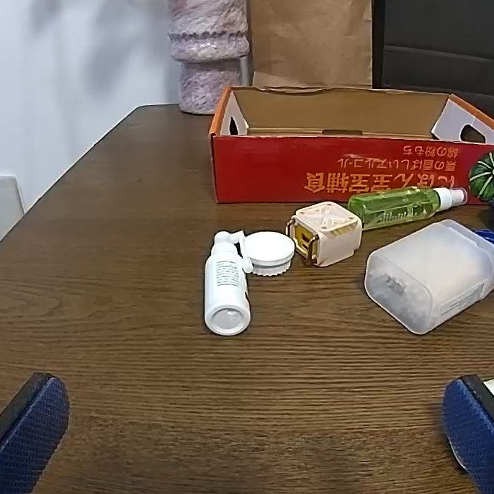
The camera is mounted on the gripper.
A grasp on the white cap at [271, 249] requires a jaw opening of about 1.5 in.
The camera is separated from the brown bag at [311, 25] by 25.9 in.
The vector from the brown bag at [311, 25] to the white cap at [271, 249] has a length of 19.5 in.
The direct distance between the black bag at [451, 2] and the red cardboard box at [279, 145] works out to 17.6 in.
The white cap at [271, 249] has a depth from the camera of 13.1 in.
